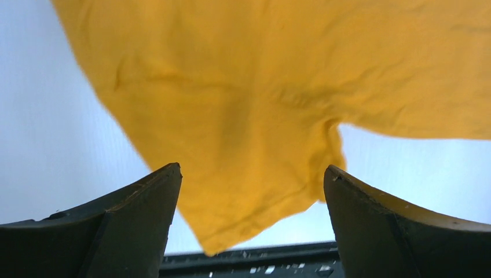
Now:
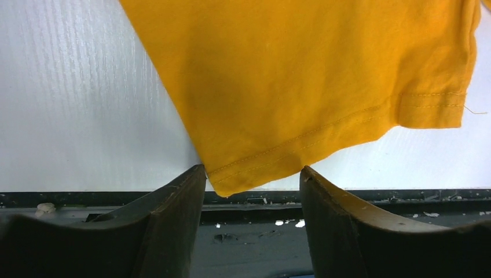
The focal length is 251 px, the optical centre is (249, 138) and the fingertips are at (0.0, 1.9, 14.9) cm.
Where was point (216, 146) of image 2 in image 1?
[203, 224]
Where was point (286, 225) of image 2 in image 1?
[257, 273]
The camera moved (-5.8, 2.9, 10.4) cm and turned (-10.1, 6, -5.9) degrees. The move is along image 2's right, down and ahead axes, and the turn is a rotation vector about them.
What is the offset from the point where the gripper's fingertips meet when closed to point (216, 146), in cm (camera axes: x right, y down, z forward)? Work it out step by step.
Match in image 1: (203, 224)
Lens distortion: small
With the camera's turn undone = (203, 224) rotated by (10.1, -6, 5.9) degrees = (171, 172)
Parallax in x = 171 - 216 = -45 px
Pixels from centre = 171 - 249 = -78 px
Depth = (focal length * move right - pixels from centre * move ahead) / parallax = (251 * (-5.8) - (-78) * 10.4) / (-45) = (-1455.8 - (-811.2)) / (-45) = -644.6 / (-45) = 14.3 cm
Right of the camera = (x - centre x) * depth / focal length = (216 - 249) * 14.3 / 251 = -1.9 cm
Down from the camera = (y - centre y) * depth / focal length = (146 - 138) * 14.3 / 251 = 0.5 cm
Offset = (right, down, depth) - fingertips = (-1.9, 0.5, 14.3) - (0.0, 1.9, 14.9) = (-1.9, -1.4, -0.6) cm
Would closing now pinch that exact spot? maybe
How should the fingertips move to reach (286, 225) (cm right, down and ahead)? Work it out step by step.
Match in image 1: (257, 273)
Lens distortion: small
With the camera's turn undone = (257, 273) rotated by (10.1, -6, 5.9) degrees = (220, 220)
Parallax in x = 220 - 286 = -66 px
Pixels from centre = 220 - 249 = -29 px
Depth = (focal length * move right - pixels from centre * move ahead) / parallax = (251 * (-5.8) - (-29) * 10.4) / (-66) = (-1455.8 - (-301.6)) / (-66) = -1154.2 / (-66) = 17.5 cm
Right of the camera = (x - centre x) * depth / focal length = (286 - 249) * 17.5 / 251 = 2.6 cm
Down from the camera = (y - centre y) * depth / focal length = (225 - 138) * 17.5 / 251 = 6.1 cm
Offset = (right, down, depth) - fingertips = (2.6, 6.1, 17.5) - (0.0, 1.9, 14.9) = (2.6, 4.2, 2.6) cm
Would closing now pinch that exact spot? no
